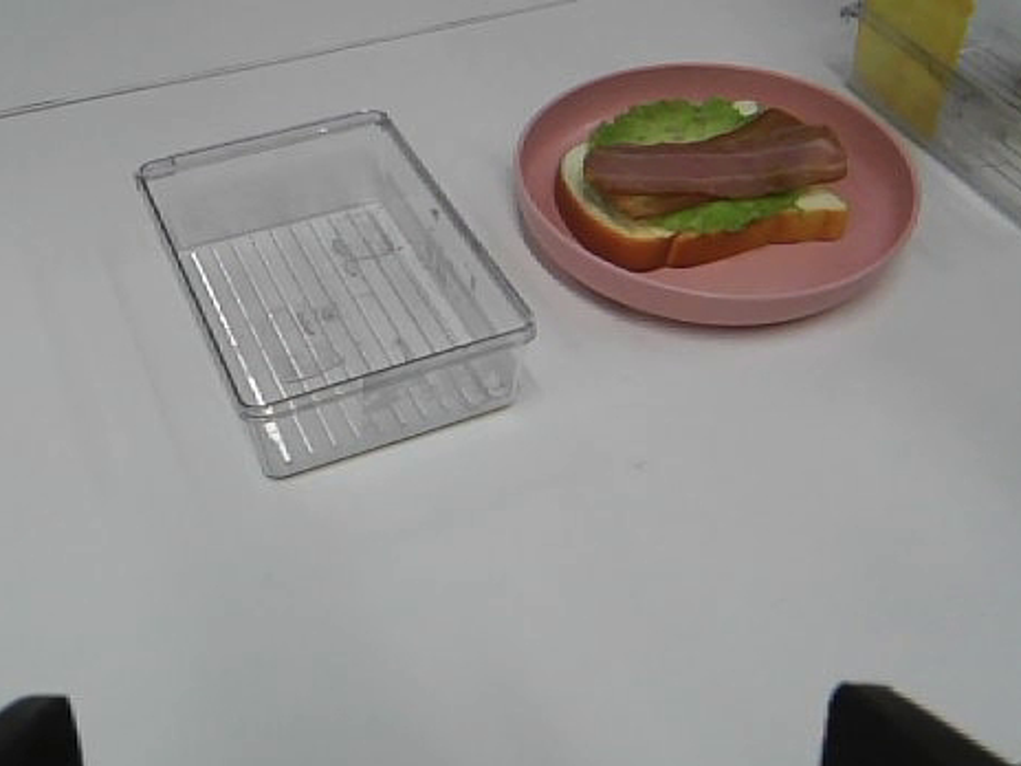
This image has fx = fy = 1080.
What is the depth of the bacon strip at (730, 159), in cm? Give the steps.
True size ~ 13.3 cm
Endpoints: (597, 187), (836, 137)
Apparent size = sqrt((836 - 597)**2 + (187 - 137)**2) = 244 px
Distance = focal length * true size / apparent size = 1080 * 13.3 / 244 = 58.9 cm
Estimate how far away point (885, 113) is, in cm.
65.9
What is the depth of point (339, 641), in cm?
41.7
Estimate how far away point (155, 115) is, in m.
0.659
